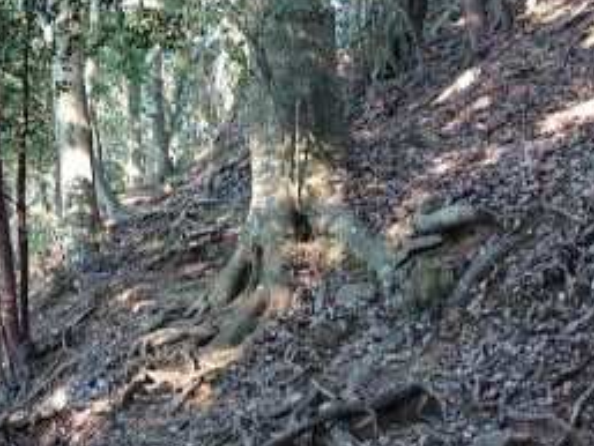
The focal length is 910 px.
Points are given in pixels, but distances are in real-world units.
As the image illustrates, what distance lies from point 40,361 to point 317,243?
264 centimetres

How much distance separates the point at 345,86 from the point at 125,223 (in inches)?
116

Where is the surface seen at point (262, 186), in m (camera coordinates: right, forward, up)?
(-0.25, 6.38, 0.26)

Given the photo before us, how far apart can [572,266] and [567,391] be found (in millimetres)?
841

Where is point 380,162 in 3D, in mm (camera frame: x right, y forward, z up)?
(617, 7157, 455)

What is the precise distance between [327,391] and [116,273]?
4.24m

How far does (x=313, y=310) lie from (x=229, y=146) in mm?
6185

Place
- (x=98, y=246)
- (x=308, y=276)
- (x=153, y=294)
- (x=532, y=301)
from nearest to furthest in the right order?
(x=532, y=301), (x=308, y=276), (x=153, y=294), (x=98, y=246)

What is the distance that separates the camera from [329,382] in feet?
16.1

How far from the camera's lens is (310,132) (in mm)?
6482

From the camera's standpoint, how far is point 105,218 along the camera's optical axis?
36.2 ft

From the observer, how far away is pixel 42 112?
32.1 feet

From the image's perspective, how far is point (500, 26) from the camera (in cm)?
996

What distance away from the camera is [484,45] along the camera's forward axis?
376 inches

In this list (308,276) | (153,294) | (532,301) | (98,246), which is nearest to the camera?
(532,301)

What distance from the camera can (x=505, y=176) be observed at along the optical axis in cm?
607

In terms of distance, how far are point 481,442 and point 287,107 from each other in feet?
10.3

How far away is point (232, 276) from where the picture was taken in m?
6.45

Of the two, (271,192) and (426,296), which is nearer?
(426,296)

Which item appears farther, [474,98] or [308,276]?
[474,98]

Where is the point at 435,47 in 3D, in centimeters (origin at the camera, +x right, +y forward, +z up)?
(151, 1063, 196)

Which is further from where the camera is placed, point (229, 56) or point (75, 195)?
point (75, 195)

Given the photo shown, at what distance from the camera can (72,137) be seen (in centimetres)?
954
